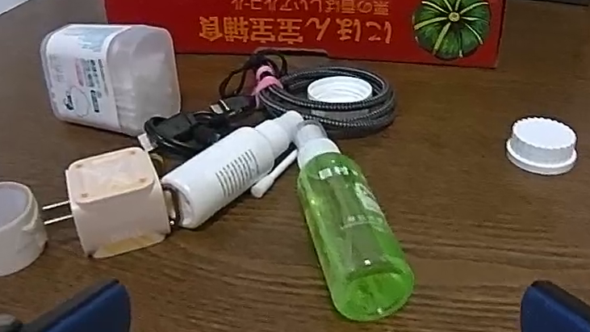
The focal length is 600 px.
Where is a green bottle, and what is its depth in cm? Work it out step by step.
Position in the image: (353, 232)
Opposite edges: (310, 238), (379, 205)
Span in pixels = sqrt((379 - 310)**2 + (238 - 205)**2) = 76 px
Physical span ~ 3.2 cm
Distance = focal length * physical span / span in pixels = 600 * 3.2 / 76 = 25.3 cm
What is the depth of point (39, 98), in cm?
42.3
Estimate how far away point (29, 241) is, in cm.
25.4
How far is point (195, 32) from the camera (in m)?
0.479
